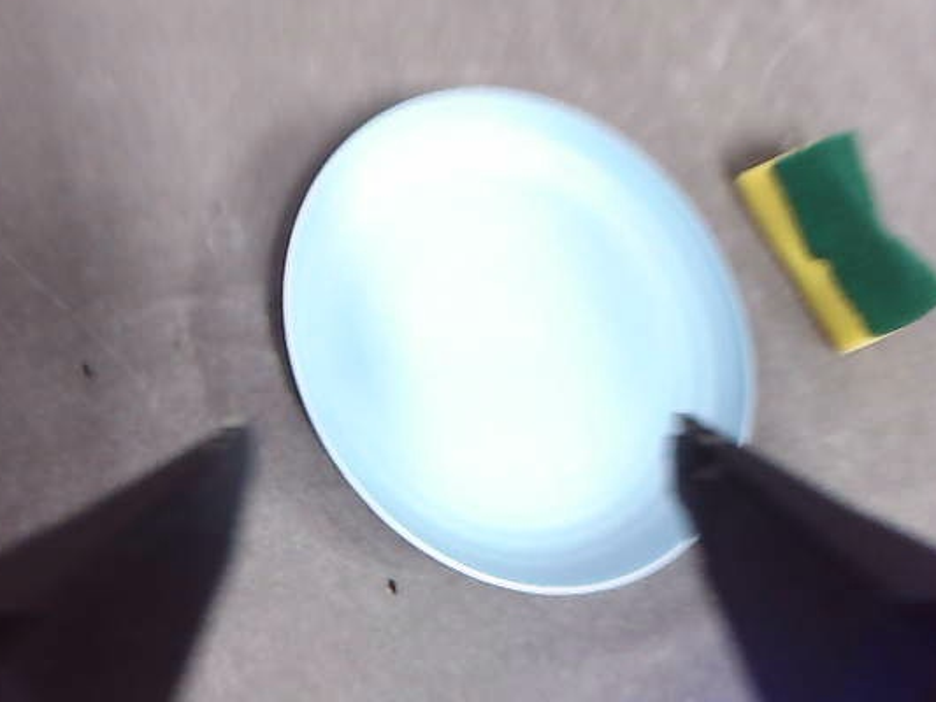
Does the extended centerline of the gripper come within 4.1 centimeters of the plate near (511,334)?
No.
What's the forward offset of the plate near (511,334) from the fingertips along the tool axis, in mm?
In the gripper's forward direction, the gap from the tips to the plate near (511,334) measures 185 millimeters.
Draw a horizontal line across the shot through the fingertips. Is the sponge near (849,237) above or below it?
In the shot, the sponge near (849,237) is above the fingertips.
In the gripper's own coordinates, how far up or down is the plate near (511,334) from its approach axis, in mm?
For the arm to point straight at the plate near (511,334), its up/down shift in the gripper's frame is 63 millimeters down.
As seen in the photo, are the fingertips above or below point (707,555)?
The fingertips appear above point (707,555) in the photo.
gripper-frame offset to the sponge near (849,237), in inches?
The TCP reaches the sponge near (849,237) after a tool-frame translation of 7.5 inches right, 1.9 inches down and 10.5 inches forward.
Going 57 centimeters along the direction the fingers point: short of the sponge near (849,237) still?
No.
